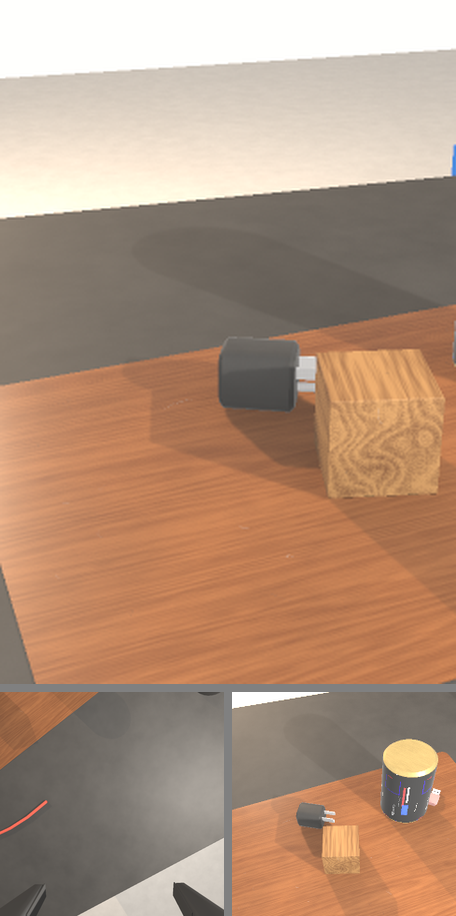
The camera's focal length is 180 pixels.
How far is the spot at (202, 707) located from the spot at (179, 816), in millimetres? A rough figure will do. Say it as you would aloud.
two hundred twenty-five millimetres

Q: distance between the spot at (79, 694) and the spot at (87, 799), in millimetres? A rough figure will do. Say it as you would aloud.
two hundred five millimetres

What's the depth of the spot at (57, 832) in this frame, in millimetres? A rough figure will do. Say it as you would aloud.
three hundred ninety-one millimetres

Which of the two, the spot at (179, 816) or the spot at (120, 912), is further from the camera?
the spot at (120, 912)

